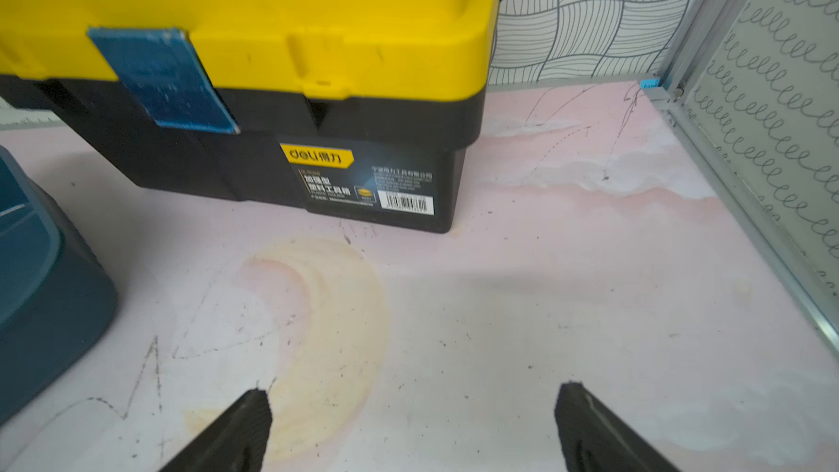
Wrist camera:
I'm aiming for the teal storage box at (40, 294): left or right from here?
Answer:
left
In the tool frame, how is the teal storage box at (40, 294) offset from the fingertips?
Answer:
Left 227 millimetres, then down 34 millimetres, then forward 89 millimetres.
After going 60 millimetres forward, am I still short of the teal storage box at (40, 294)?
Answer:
Yes.
